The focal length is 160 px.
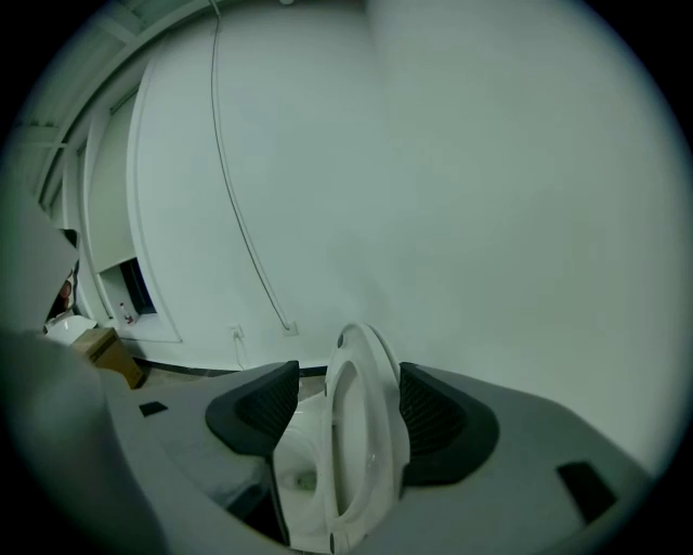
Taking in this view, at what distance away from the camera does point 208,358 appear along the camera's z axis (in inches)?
34.28

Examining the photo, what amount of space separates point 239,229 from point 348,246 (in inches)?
20.32

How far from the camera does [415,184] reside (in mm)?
512

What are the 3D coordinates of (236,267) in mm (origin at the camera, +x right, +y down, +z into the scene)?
(-542, -60, 718)

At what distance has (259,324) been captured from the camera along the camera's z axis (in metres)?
0.831

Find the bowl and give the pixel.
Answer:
(296, 473)

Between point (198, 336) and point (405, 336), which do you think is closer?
point (405, 336)

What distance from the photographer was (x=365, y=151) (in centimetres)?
62.1

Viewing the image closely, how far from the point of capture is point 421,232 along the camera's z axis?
0.531 m

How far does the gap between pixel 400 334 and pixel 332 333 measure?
1.223 feet

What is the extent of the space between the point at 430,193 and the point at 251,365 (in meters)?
1.319

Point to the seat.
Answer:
[363,434]

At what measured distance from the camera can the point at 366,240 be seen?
75.3cm

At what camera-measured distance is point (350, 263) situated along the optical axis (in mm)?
779

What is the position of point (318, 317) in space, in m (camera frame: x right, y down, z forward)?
(-0.148, 0.201, 0.852)

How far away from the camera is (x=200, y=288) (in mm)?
725

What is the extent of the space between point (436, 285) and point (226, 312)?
3.356ft

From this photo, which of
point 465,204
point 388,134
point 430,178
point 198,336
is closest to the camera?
point 465,204

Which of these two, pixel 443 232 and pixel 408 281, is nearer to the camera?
pixel 443 232
